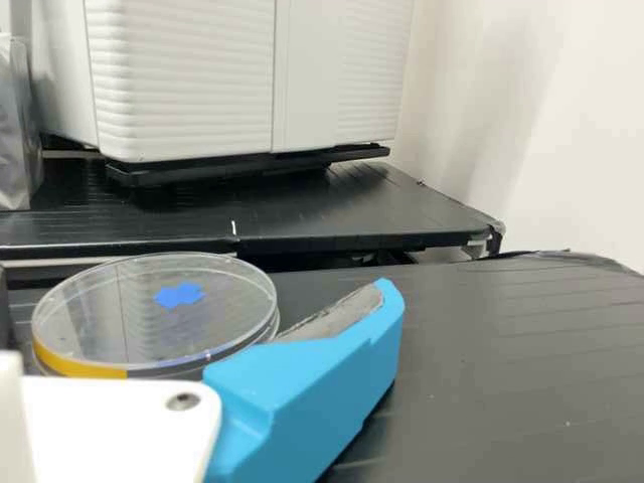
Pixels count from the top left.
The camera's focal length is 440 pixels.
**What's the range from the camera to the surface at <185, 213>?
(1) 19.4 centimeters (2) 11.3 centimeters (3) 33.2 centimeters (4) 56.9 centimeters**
3

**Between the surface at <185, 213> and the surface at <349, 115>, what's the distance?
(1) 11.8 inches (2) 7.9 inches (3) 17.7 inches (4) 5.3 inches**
2

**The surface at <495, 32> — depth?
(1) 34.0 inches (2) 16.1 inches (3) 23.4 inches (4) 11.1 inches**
2

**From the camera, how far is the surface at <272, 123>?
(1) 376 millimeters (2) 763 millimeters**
1

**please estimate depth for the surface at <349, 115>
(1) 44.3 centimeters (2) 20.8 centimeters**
1

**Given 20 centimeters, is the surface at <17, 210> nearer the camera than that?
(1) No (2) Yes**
1

